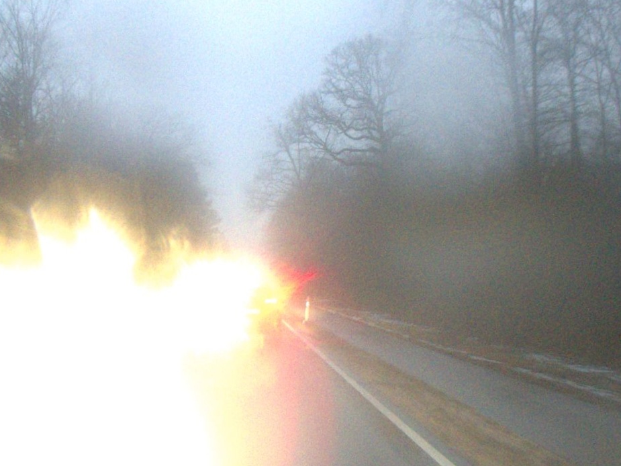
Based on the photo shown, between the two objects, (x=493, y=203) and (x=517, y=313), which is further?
(x=493, y=203)

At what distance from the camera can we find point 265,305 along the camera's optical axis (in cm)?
2860

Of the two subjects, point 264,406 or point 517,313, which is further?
point 517,313

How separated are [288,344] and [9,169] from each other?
2438 centimetres

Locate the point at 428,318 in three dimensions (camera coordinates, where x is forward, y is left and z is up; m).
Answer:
(51.46, -5.60, -3.87)

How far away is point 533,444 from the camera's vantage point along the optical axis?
1144cm

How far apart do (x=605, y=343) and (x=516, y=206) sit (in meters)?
13.2

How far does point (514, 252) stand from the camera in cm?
4733

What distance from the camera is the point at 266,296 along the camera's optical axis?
28.6m

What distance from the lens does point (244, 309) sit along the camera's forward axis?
93.6 ft

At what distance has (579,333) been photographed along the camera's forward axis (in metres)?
28.8

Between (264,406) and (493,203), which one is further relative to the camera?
(493,203)

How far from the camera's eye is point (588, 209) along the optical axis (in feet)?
129

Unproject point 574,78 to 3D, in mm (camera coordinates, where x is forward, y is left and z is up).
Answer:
(39789, -9505, 5290)

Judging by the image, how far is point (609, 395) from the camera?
656 inches

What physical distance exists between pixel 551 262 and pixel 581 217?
188 centimetres

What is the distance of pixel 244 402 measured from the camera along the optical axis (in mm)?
28322

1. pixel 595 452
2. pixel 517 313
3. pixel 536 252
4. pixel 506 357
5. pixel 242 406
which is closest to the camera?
pixel 595 452

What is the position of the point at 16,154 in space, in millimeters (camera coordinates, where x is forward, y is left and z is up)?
(47856, 13030, 3334)

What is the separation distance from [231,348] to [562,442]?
17.9 metres

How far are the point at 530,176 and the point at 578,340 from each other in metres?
11.6

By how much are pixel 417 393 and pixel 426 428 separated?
18.4 feet

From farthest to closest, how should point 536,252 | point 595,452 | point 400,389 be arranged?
point 536,252, point 400,389, point 595,452
